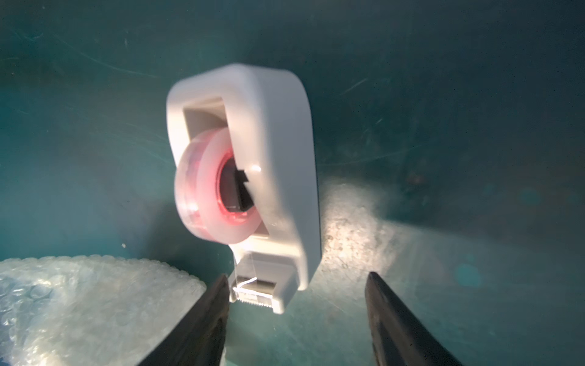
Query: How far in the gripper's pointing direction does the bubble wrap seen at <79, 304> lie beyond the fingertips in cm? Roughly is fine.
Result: 3
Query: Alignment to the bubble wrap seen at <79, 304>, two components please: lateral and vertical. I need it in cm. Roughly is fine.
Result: left 16, down 6
